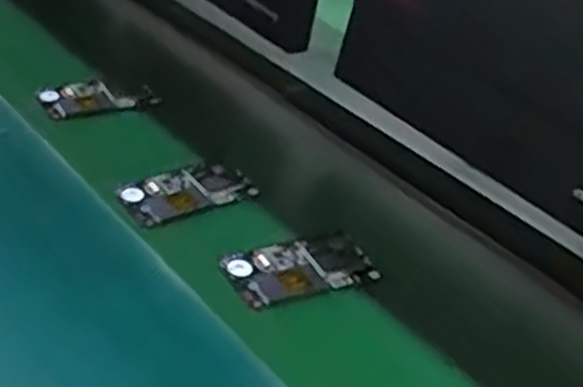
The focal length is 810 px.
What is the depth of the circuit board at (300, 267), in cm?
67.1
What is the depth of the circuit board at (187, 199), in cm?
74.5
